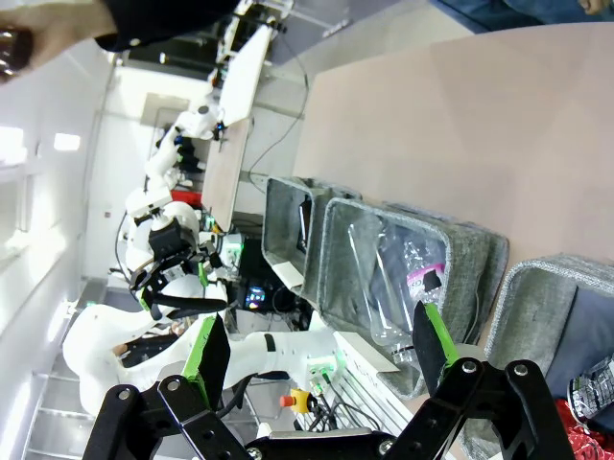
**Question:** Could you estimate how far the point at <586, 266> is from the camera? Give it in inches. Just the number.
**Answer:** 9.2

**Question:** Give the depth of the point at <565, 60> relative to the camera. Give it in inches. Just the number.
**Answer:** 11.7

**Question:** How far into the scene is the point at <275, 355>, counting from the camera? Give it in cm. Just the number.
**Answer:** 86.1

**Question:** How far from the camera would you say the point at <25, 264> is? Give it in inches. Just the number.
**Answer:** 103.4

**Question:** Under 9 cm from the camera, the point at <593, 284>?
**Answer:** No.

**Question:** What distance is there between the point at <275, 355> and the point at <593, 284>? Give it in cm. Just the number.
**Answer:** 78.2

